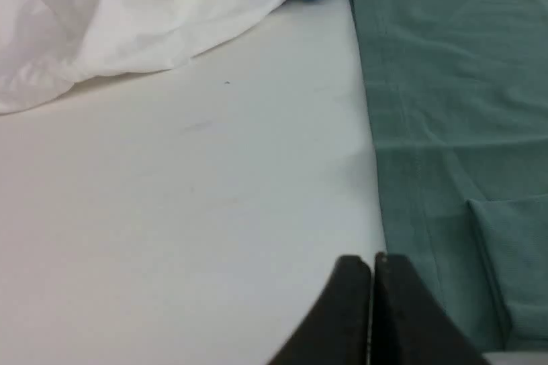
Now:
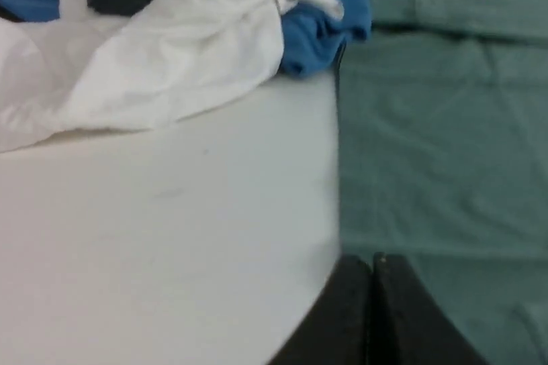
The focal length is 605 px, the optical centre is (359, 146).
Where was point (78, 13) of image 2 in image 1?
out of view
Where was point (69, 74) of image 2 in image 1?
[80, 25]
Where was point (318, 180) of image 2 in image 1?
[344, 94]
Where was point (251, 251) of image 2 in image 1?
[285, 169]
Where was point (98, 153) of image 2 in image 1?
[120, 97]
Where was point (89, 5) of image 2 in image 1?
out of view
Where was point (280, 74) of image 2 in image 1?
out of view
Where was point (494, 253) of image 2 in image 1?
[536, 139]
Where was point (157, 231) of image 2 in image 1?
[188, 162]
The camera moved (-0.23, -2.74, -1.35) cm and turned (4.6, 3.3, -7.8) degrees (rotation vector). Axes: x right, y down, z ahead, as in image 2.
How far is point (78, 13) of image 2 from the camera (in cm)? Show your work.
In image 1: out of view, so can't triangulate
Depth by eye: about 50.6 cm
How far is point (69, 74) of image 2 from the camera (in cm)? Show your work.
In image 1: (80, 25)
Lens distortion: small
Without the rotation = (80, 25) rotated by (-4.6, -3.3, 7.8) degrees = (58, 33)
Parallax in y = 33 - 74 = -41 px
Pixels from centre = 33 - 146 = -113 px
Depth = (focal length * move down - pixels from centre * move ahead) / parallax = (605 * (-2.74) - (-113) * (-1.35)) / (-41) = (-1657.7 - 152.55) / (-41) = -1810.25 / (-41) = 44.2 cm
